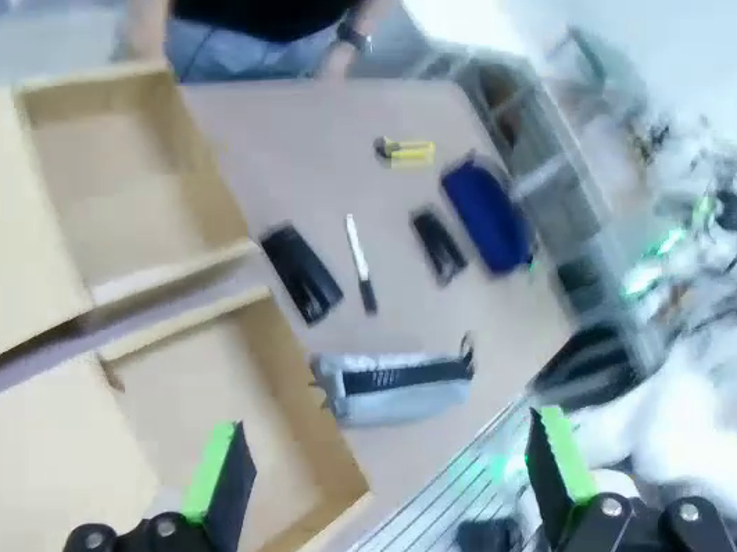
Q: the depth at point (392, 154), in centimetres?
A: roughly 80.4 cm
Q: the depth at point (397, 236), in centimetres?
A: roughly 75.0 cm
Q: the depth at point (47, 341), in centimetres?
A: roughly 39.6 cm
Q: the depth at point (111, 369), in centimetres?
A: roughly 41.1 cm
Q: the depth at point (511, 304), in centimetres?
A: roughly 88.6 cm
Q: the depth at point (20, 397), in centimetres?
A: roughly 30.0 cm
